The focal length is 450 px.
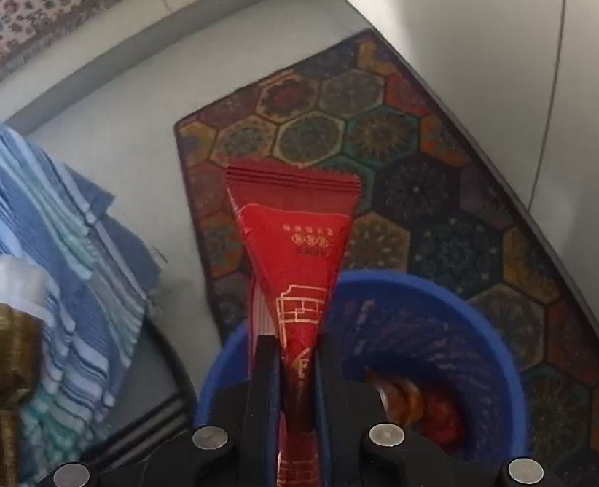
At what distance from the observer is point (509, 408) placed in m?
0.287

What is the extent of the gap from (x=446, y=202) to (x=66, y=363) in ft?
1.791

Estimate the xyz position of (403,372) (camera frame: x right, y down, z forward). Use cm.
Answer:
(12.0, 14.9, 49.6)

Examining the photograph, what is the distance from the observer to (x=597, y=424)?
1.418 feet

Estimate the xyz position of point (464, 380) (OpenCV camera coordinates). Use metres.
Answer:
(0.166, 0.138, 0.416)

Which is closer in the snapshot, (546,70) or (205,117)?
(546,70)

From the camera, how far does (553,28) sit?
27.7cm

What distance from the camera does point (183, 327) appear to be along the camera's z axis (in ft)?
2.228

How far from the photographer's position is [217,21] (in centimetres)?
105.2

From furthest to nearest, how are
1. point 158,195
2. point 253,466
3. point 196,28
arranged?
point 196,28 → point 158,195 → point 253,466

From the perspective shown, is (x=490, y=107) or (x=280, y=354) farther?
(x=490, y=107)

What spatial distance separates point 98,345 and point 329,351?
0.338 meters

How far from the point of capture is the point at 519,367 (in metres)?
0.504

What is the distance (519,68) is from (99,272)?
47.0cm

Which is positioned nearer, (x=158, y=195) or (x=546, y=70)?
(x=546, y=70)

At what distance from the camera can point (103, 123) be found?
3.297 ft

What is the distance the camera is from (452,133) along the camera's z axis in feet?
2.301

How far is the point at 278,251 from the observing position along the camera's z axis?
129 mm

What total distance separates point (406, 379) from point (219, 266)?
353 mm

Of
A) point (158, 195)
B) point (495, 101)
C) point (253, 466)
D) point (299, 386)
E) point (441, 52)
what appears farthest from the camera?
point (158, 195)

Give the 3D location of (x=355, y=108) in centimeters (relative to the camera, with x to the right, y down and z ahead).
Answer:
(10.2, -24.3, 78.7)

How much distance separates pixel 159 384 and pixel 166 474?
59.5cm

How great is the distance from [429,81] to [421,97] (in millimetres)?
143
